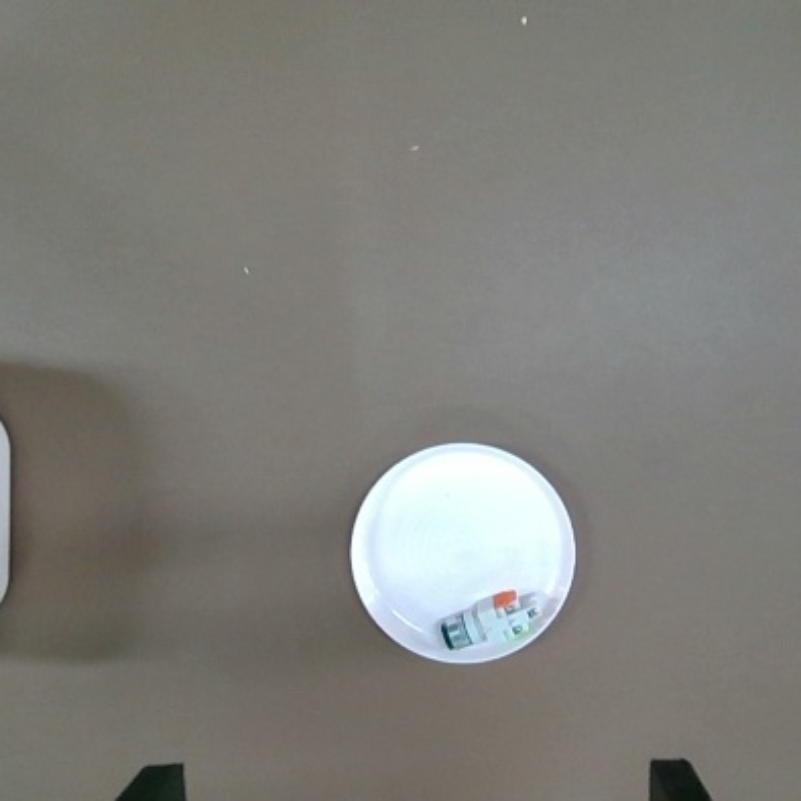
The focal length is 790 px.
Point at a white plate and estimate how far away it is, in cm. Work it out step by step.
Position in the image: (458, 527)
Opposite edges: (352, 552), (574, 552)
Size in the image = 574 - 352 = 222 px
Real size ~ 18.3 cm
Distance = focal length * real size / size in the image = 790 * 18.3 / 222 = 65.1 cm
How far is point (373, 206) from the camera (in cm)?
63.2
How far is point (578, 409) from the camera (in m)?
0.649
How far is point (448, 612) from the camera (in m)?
0.668
